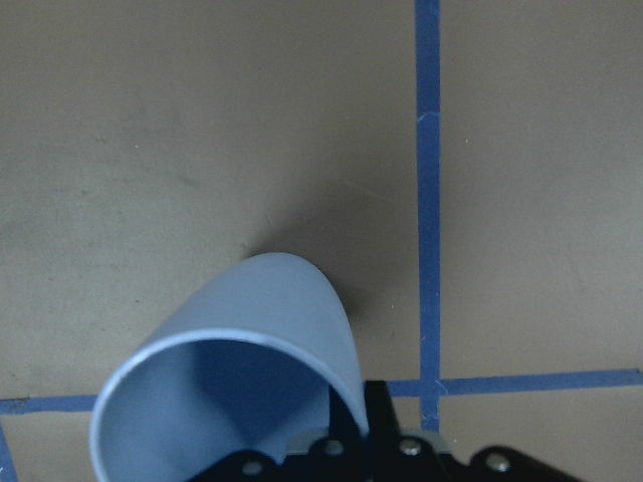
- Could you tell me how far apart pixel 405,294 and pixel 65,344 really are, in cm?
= 17.3
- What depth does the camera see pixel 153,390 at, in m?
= 0.161
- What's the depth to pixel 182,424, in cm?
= 16.9
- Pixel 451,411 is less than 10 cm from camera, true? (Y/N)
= N
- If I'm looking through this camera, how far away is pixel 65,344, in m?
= 0.237
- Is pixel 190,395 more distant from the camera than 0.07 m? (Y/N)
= Y
